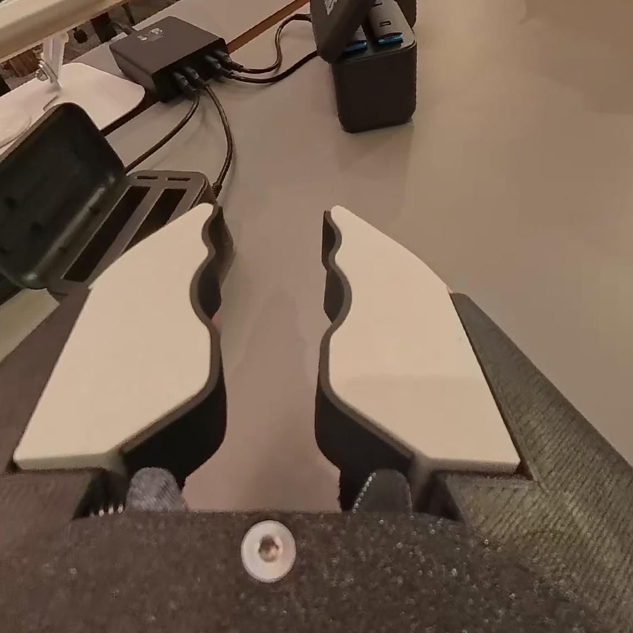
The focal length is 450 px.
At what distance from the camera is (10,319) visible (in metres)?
0.23

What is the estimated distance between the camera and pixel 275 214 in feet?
0.80

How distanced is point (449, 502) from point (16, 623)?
51mm

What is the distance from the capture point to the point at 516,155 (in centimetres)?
24.0

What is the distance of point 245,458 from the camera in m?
0.17

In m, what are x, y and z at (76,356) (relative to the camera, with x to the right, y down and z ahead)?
(-0.042, 0.006, 0.075)

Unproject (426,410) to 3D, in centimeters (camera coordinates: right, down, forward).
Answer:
(1.6, 1.4, 7.5)

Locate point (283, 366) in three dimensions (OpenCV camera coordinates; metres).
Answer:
(-0.016, 0.019, 0.192)

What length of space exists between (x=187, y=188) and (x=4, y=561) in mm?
164

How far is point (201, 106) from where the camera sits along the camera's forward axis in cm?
31.9

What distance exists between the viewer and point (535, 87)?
270 millimetres

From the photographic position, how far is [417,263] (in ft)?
0.34

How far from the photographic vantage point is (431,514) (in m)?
0.07

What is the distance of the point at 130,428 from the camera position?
6.7 cm
